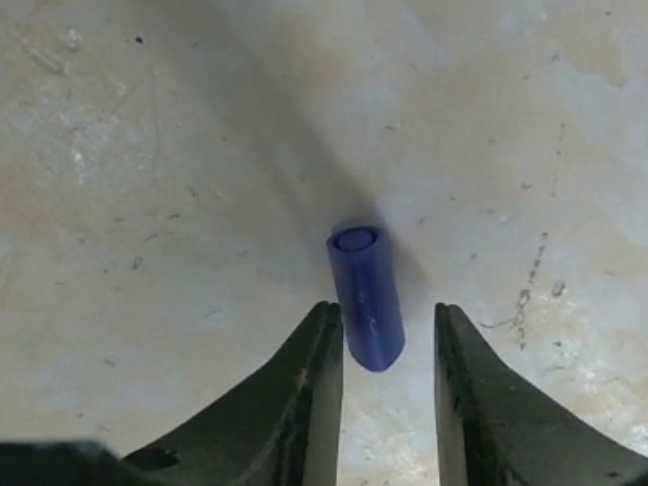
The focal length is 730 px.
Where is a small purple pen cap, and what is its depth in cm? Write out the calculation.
Pixel: (357, 246)
Endpoints: (355, 225), (384, 369)
Span in pixels = √((384 - 355)² + (369 - 225)²) = 147 px
Physical span ≈ 3.2 cm
Distance from the camera = focal length · physical span / span in pixels = 730 · 3.2 / 147 = 15.9 cm
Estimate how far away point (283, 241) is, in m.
0.152
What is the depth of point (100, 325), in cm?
16.1
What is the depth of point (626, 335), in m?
0.171
